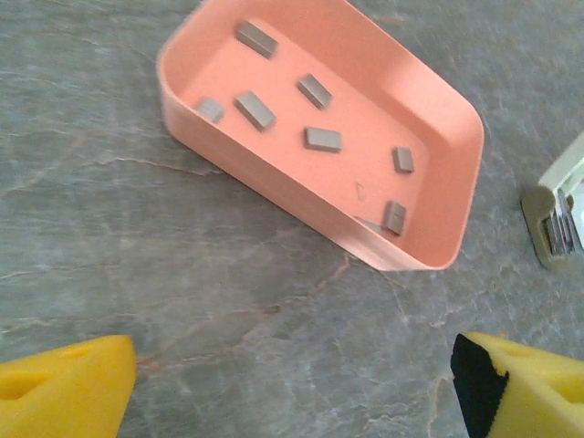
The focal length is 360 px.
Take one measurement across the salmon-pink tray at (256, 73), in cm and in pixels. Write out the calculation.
True size ≈ 18.2 cm
Edges: (185, 21), (469, 206)
Size in the image = √((469 - 185)² + (206 - 21)²) = 339 px
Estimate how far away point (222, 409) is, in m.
0.166
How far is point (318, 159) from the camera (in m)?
0.229
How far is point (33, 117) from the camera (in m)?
0.172
